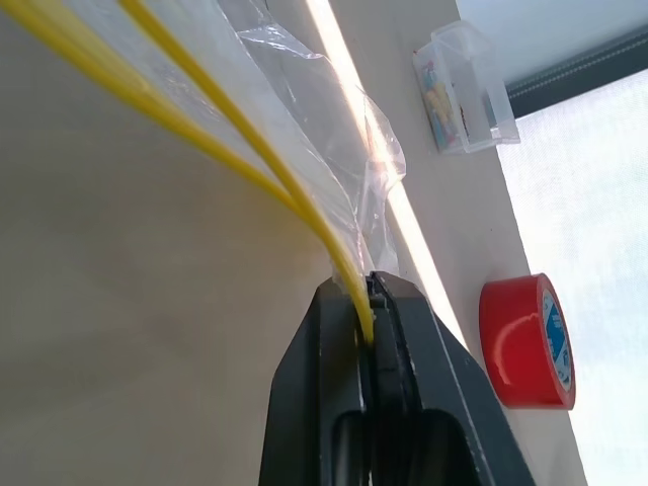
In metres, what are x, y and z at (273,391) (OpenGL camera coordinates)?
(-0.007, -0.023, -0.062)

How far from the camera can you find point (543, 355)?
1.000 feet

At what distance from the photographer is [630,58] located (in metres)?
0.620

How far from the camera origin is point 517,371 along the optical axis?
0.314m

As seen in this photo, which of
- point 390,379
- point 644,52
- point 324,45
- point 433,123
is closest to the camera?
point 390,379

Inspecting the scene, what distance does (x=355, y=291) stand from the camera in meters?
0.073

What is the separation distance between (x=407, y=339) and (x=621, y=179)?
760 millimetres

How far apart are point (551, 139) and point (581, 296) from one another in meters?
0.278

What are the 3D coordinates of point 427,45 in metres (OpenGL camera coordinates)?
(0.095, 0.170, -0.342)

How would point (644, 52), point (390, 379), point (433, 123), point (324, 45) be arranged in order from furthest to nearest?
point (644, 52) > point (433, 123) > point (324, 45) > point (390, 379)

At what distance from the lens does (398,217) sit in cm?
25.9

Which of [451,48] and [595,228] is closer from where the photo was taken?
[451,48]

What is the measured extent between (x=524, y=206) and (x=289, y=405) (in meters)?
0.775

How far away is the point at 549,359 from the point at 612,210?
0.485 meters

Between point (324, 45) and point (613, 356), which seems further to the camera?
point (613, 356)

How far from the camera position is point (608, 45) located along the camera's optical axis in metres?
0.642

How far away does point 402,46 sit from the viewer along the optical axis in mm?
341

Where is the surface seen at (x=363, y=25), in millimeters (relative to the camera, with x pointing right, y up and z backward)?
(34, 157, -288)

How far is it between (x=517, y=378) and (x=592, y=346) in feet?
1.572

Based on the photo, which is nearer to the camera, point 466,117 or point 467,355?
point 467,355

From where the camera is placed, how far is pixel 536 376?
31.0cm

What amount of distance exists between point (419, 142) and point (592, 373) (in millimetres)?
611

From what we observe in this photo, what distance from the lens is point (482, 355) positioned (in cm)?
32.2
